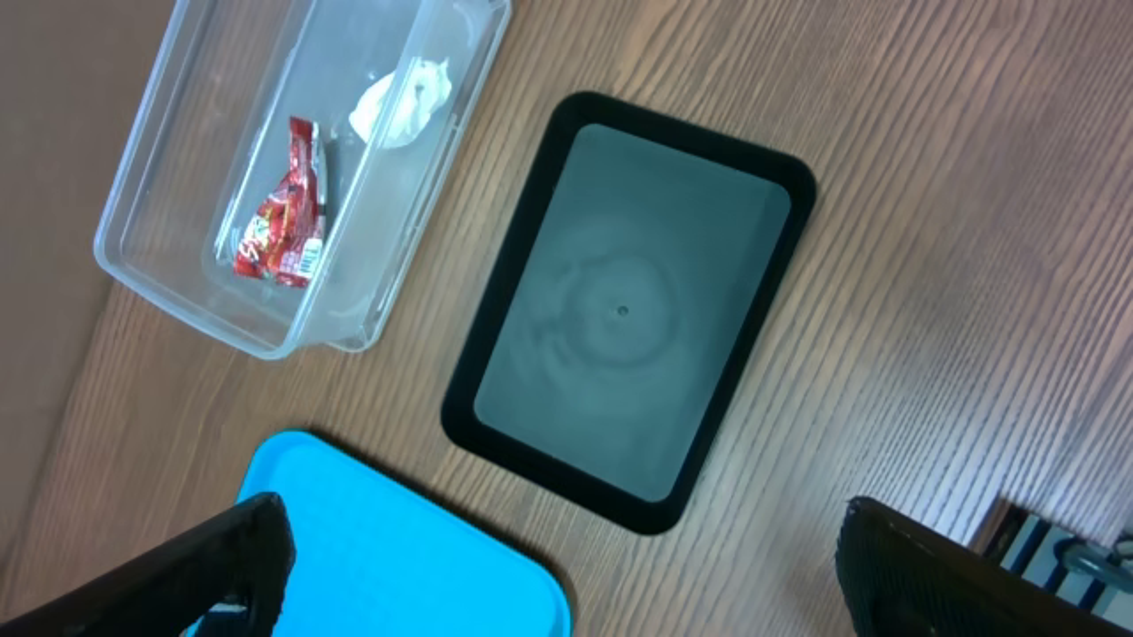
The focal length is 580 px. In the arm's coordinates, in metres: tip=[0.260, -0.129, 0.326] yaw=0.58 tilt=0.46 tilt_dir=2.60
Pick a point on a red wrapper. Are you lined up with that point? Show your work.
Red wrapper: pixel (280, 245)
Spot straight below the gripper: (659, 357)
Offset right in the image ~ -0.298 m
Offset up in the image ~ 0.084 m
Image right, in the arm's axes = (cos(yaw), sin(yaw)) = (cos(0.58), sin(0.58)) = (0.836, 0.548)
Image up, in the arm's axes = (-sin(yaw), cos(yaw)) = (-0.548, 0.836)
Move = offset right * image right + offset up * image up = -0.298 * (0.836, 0.548) + 0.084 * (-0.548, 0.836) = (-0.295, -0.093) m
Target = tip + move = (0.260, -0.129) + (-0.295, -0.093) = (-0.035, -0.222) m
Distance to move = sqrt((-0.295)**2 + (-0.093)**2) = 0.309 m
Lined up (within 0.02 m)? 0.309 >= 0.02, so no
